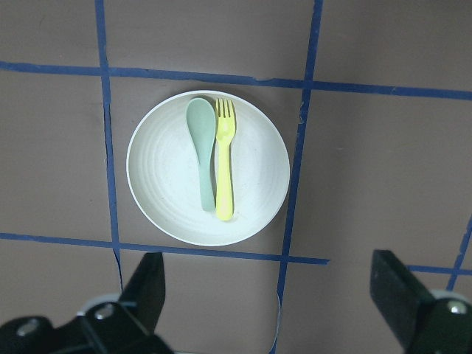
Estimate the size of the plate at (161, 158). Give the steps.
True span: about 20.2 cm
Opposite edges: (126, 168), (289, 168)
Span in the image = 289 - 126 = 163 px
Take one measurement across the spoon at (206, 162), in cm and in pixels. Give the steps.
True span: about 14.4 cm
Opposite edges: (198, 97), (213, 209)
Span in the image = sqrt((213 - 198)^2 + (209 - 97)^2) = 113 px
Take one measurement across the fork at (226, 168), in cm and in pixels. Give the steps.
True span: about 15.5 cm
Opposite edges: (226, 99), (226, 220)
Span in the image = 220 - 99 = 121 px
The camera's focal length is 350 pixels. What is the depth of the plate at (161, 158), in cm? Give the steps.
Distance = focal length * true span / span in the image = 350 * 20.2 / 163 = 43.4 cm
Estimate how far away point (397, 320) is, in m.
0.119
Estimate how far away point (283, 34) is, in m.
0.386
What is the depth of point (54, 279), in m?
0.511
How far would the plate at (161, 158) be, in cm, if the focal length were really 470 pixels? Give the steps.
Distance = focal length * true span / span in the image = 470 * 20.2 / 163 = 58.2 cm
